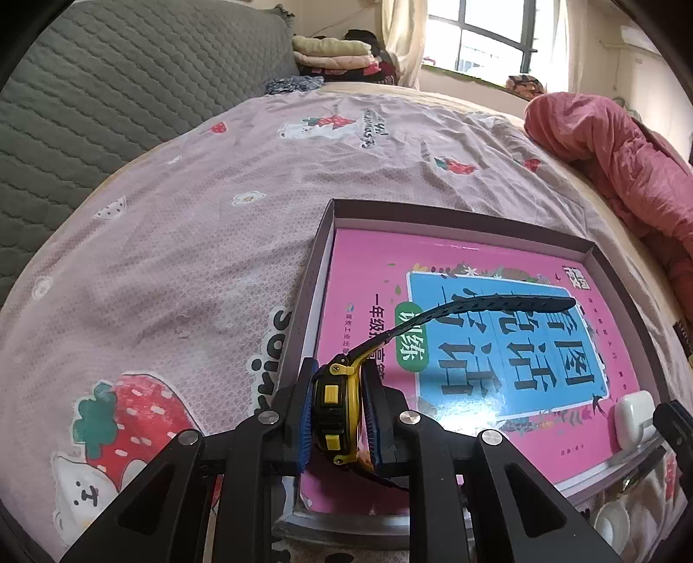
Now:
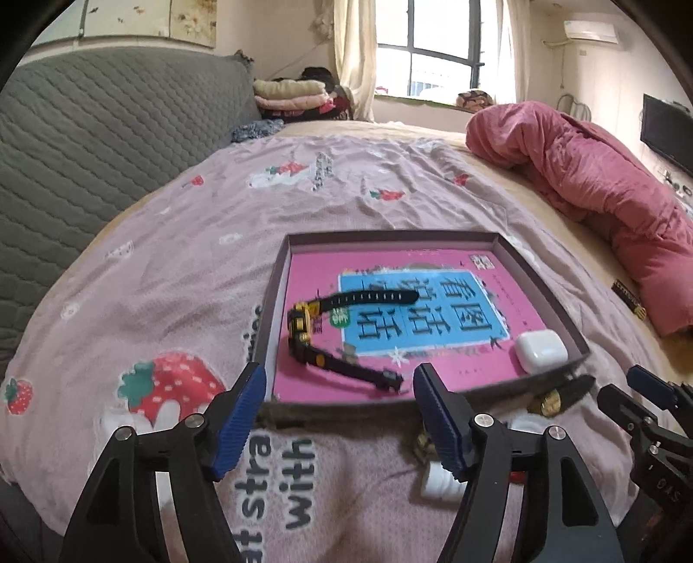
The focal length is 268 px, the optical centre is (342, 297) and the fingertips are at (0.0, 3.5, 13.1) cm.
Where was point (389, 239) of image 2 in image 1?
[465, 226]
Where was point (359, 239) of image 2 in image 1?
[428, 220]
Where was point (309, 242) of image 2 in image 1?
[361, 216]
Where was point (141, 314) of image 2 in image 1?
[111, 306]
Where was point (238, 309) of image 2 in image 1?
[247, 314]
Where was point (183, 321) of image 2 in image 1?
[163, 325]
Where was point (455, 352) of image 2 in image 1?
[560, 420]
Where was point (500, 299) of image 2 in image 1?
[599, 336]
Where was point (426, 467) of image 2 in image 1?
out of view
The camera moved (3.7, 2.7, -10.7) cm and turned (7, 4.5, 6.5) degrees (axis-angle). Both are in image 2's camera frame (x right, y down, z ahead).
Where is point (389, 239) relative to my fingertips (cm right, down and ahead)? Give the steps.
Match in image 1: (465, 226)
Lens distortion: too large to triangulate
Estimated depth ≈ 34.1 cm
Right of the camera ≈ 6.2 cm
Down from the camera ≈ -7.5 cm
From the fingertips = (right, down, depth) - fingertips = (6.2, -7.5, 34.1) - (0.0, 3.5, 13.1) = (6.2, -11.0, 21.0) cm
Between the fingers? no
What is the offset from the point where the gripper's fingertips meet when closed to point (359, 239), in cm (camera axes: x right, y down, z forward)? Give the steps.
Match in image 1: (428, 220)
Lens distortion: too large to triangulate
Estimated depth ≈ 33.8 cm
Right of the camera ≈ 2.3 cm
Down from the camera ≈ -7.4 cm
From the fingertips = (right, down, depth) - fingertips = (2.3, -7.4, 33.8) - (0.0, 3.5, 13.1) = (2.3, -10.9, 20.7) cm
Between the fingers? no
